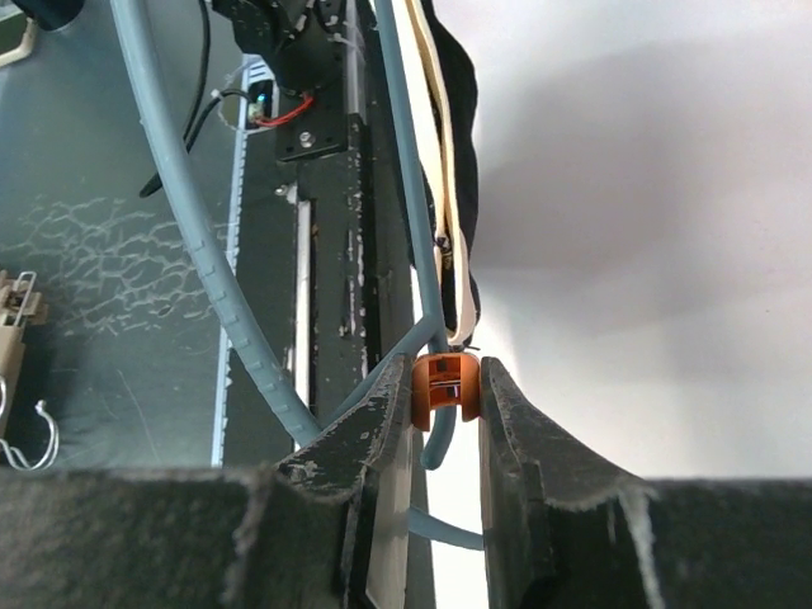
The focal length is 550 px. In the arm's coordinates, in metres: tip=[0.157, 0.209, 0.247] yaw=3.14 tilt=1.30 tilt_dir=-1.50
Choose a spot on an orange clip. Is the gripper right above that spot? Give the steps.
Orange clip: at (444, 371)
Spot straight below the gripper: (550, 464)
Offset right in the picture ≈ 0.004 m
Offset up in the picture ≈ -0.007 m, ignoring height (the point only appears above the landing spot because of the viewpoint)
Picture right, in the arm's axes = (cos(yaw), sin(yaw)) = (cos(3.14), sin(3.14)) = (-1.000, 0.002)
Picture up, in the arm's axes = (-sin(yaw), cos(yaw)) = (-0.002, -1.000)
Move = offset right · picture right + offset up · picture up = 0.004 · (-1.000, 0.002) + (-0.007) · (-0.002, -1.000) = (-0.004, 0.007) m
Goal = tip + move = (0.157, 0.209) + (-0.004, 0.007) = (0.153, 0.216) m
Distance to move = √((-0.004)² + 0.007²) = 0.008 m
Lined up (within 0.02 m)? 0.008 < 0.02, so yes
